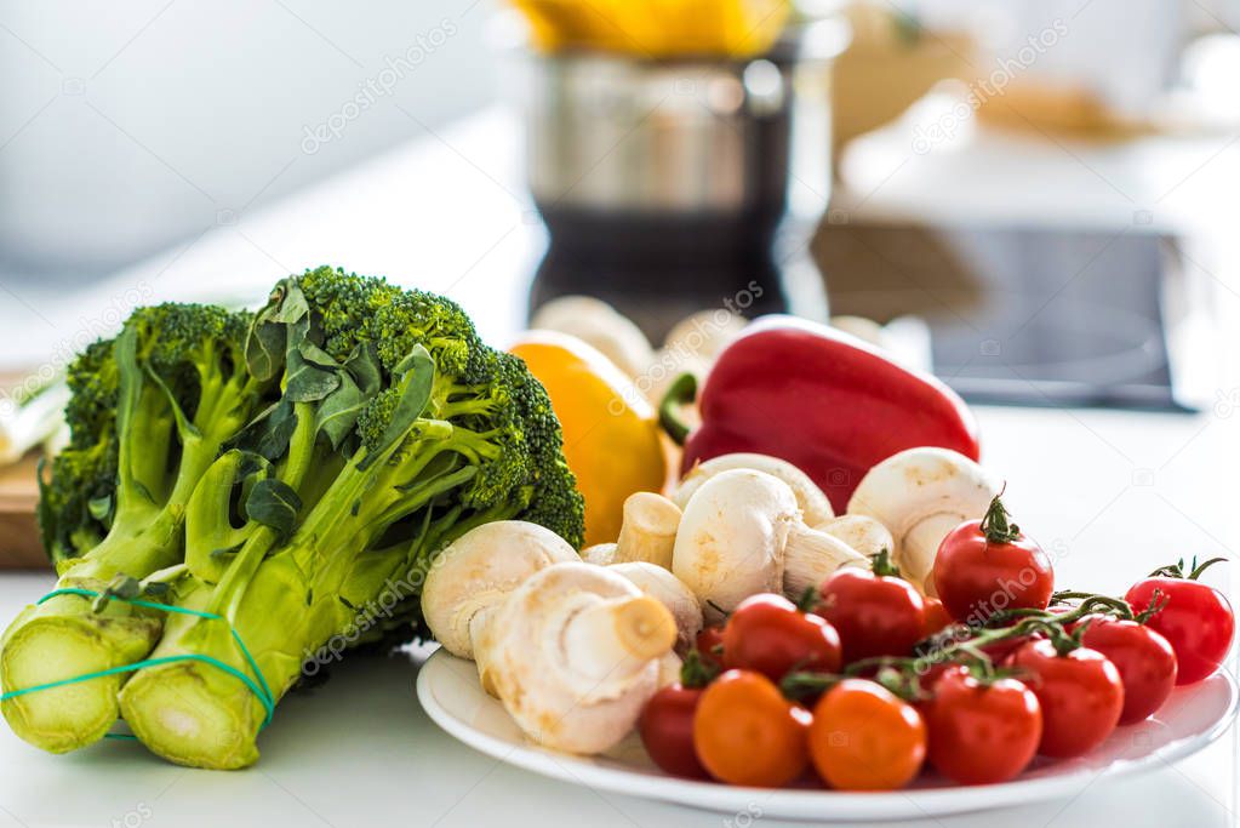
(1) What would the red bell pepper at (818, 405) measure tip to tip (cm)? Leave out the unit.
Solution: 12
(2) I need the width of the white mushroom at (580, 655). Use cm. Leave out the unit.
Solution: 6
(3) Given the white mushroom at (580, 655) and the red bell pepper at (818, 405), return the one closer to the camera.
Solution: white mushroom
